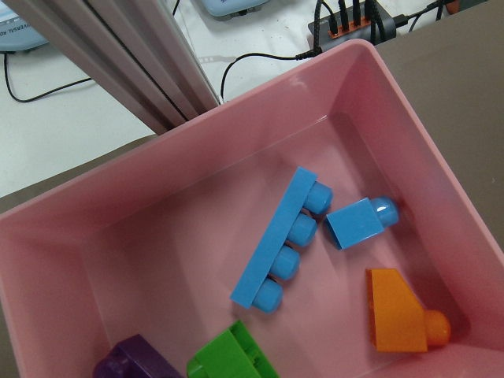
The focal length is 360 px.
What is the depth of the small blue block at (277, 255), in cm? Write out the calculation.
Actual size ≈ 11.9 cm
Edges: (252, 305), (316, 182)
Size in the image = √((316 - 252)² + (305 - 182)²) = 139 px
Distance from the camera = focal length × actual size / size in the image = 360 × 11.9 / 139 = 30.8 cm
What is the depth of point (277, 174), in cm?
35.4
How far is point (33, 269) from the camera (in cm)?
30.0
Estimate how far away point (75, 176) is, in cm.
39.0
